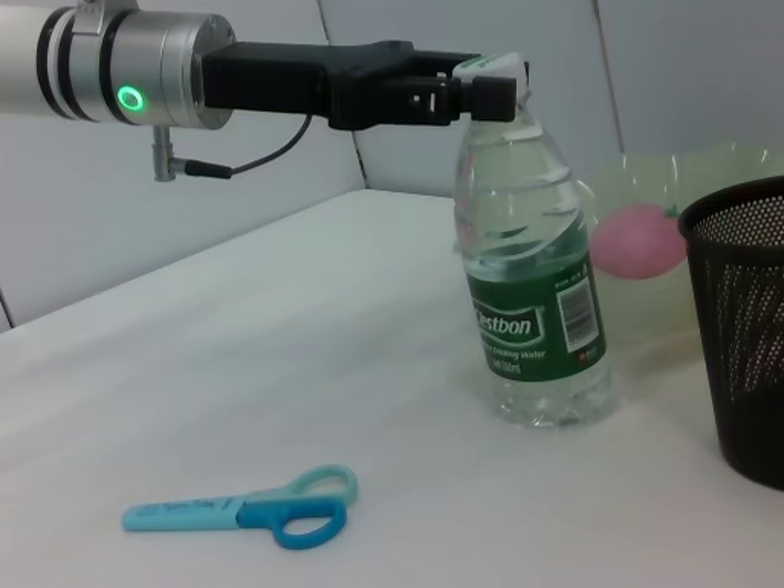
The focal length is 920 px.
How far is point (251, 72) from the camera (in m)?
0.441
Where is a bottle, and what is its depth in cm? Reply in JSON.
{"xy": [523, 245], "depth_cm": 42.4}
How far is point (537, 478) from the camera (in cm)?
41.7
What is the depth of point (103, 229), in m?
0.923
